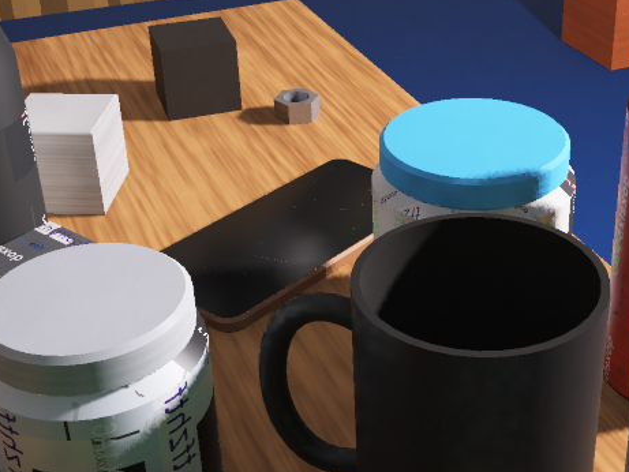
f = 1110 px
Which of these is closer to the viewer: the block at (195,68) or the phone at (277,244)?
phone
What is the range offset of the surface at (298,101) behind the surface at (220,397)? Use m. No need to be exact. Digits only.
0.25
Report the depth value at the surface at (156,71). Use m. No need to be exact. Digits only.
0.74
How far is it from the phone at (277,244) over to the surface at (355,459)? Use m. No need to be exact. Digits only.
0.19
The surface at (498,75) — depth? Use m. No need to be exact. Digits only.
2.77
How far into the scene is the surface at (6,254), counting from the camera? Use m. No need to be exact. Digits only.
0.45
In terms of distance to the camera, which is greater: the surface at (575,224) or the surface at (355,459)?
surface at (575,224)
